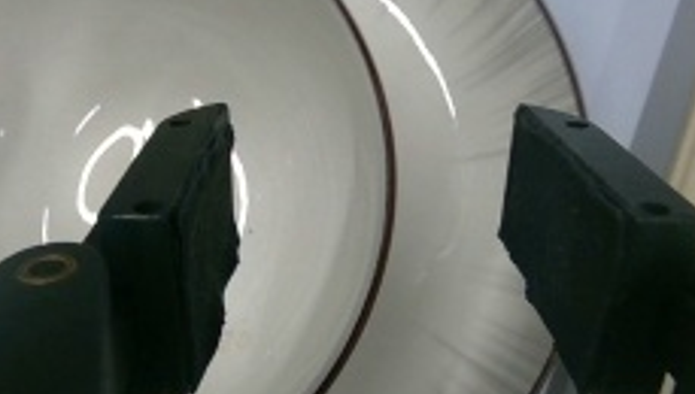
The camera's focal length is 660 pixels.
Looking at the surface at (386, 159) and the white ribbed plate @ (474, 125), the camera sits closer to the surface at (386, 159).
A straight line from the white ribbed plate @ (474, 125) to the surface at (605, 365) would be 9 centimetres long.
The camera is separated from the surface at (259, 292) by 18 centimetres.
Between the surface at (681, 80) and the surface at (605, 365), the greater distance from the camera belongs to the surface at (681, 80).
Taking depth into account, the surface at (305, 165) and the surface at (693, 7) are 11 centimetres apart.
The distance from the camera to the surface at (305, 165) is 17 centimetres.
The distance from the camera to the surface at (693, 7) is 17 centimetres.
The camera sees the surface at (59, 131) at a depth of 17 centimetres.
